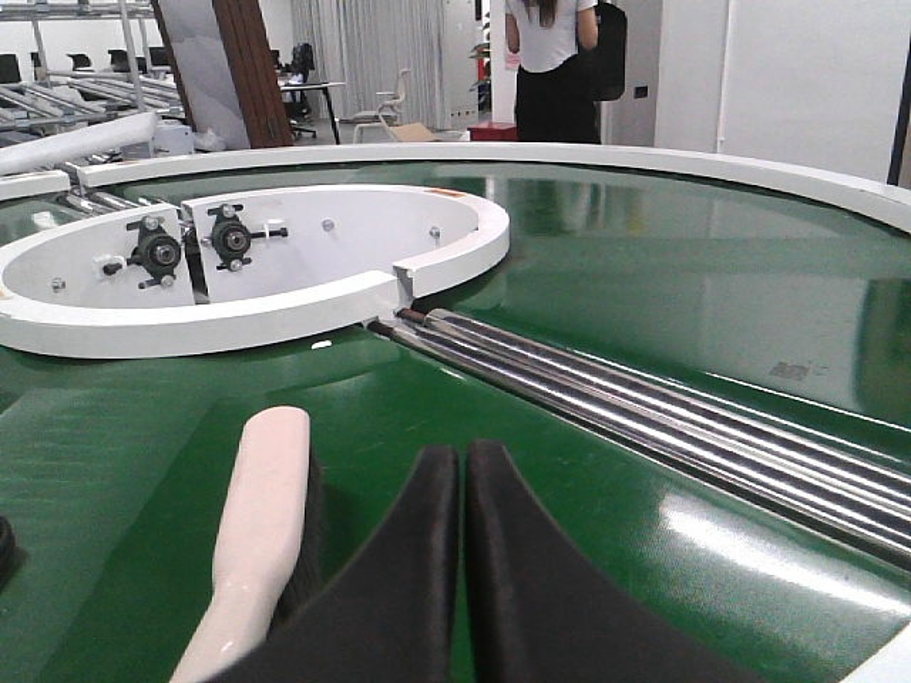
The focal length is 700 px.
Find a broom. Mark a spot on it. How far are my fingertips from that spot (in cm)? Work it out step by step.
Where the fingertips would meet: pixel (455, 493), depth ~ 12.0 cm
Broom: pixel (264, 528), depth ~ 30.4 cm
Forward = object depth - fingertip depth = 30.4 - 12.0 = 18.4 cm
Right of the fingertips ~ -8.2 cm
Down from the fingertips ~ 6.1 cm
Total distance = sqrt(forward**2 + right**2 + down**2) = sqrt(18.4**2 + (-8.2)**2 + 6.1**2) = 21.0 cm
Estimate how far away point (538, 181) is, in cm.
134.5
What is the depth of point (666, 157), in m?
1.358
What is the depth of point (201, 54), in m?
2.072
